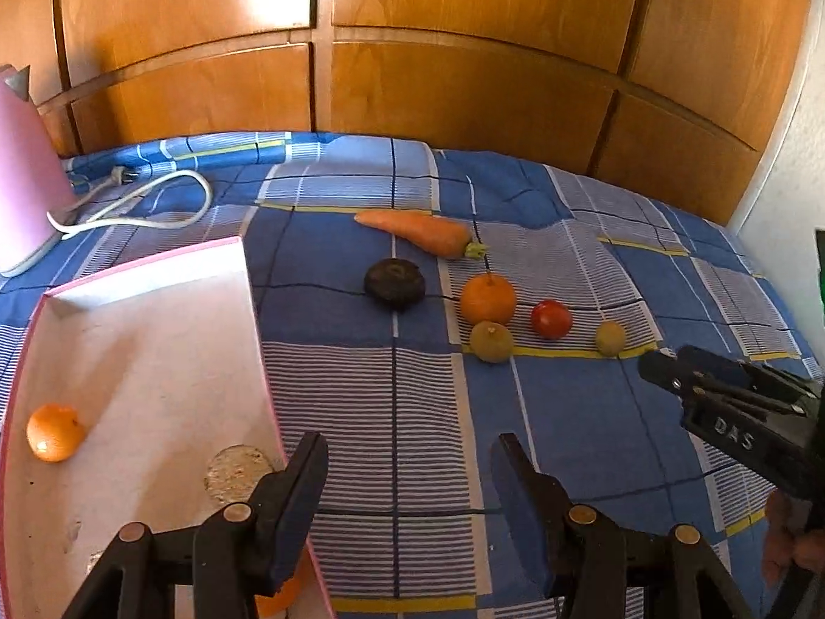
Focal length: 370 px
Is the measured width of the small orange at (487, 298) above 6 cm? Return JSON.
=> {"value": false}
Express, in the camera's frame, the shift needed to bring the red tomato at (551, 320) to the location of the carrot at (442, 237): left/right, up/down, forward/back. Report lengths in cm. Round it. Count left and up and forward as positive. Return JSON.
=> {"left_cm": 7, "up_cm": 7, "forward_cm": 4}
